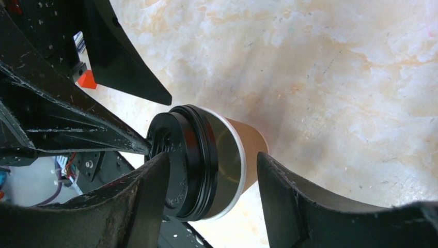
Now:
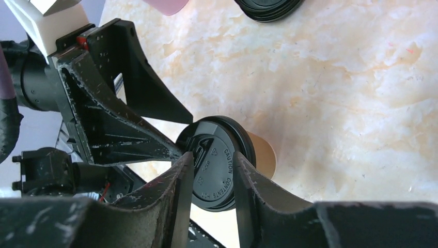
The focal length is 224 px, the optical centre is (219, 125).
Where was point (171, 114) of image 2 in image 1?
[144, 90]
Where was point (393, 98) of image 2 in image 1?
[417, 105]
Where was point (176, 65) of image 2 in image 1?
[159, 20]
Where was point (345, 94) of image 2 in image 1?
[359, 90]
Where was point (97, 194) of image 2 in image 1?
[65, 157]
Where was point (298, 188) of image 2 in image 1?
hidden
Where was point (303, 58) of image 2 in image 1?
[316, 34]
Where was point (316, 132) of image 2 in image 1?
[316, 129]
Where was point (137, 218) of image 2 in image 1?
on the gripper
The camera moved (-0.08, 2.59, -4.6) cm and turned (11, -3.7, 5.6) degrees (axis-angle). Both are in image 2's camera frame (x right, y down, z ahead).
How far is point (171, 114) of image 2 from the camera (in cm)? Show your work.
Match in image 1: (144, 90)
Lens distortion: small
Corrected for the turn = (144, 90) rotated by (-11, 3.7, -5.6) degrees = (159, 140)
Parallax in y = 140 − 114 = 26 px
Pixels from centre = 140 − 125 = 15 px
Depth = (focal length × move down − pixels from centre × move ahead) ÷ parallax = (224 × 2.59 − 15 × (-4.6)) ÷ 26 = (580.16 − (-69)) ÷ 26 = 649.16 ÷ 26 = 25.0 cm
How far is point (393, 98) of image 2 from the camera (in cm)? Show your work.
Match in image 1: (417, 105)
Lens distortion: small
Corrected for the turn = (417, 105) rotated by (-11, 3.7, -5.6) degrees = (442, 127)
Parallax in x = 442 − 393 = 49 px
Pixels from centre = 442 − 219 = 223 px
Depth = (focal length × move right − pixels from centre × move ahead) ÷ parallax = (224 × (-0.08) − 223 × (-4.6)) ÷ 49 = (-17.92 − (-1025.8)) ÷ 49 = 1007.88 ÷ 49 = 20.6 cm
